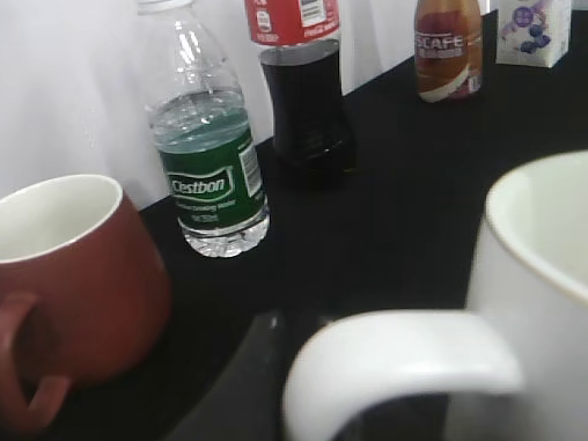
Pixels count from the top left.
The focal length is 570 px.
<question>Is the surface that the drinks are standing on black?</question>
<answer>Yes, it is black.</answer>
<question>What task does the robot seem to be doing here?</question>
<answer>It seems to be moving in close to the mugs and drinks, perhaps to pick up a mug by its handle.</answer>
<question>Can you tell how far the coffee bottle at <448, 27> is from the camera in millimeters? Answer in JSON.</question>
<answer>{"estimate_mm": 456}</answer>
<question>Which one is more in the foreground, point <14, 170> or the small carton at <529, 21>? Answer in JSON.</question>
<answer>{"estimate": "point <14, 170>"}</answer>
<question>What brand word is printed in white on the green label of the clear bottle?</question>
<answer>Cestbon</answer>
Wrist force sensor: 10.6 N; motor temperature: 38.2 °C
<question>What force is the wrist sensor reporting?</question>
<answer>10.6 N</answer>
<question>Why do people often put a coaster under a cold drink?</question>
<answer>A coaster catches the moisture that forms on the outside, so it doesn't mark the table.</answer>
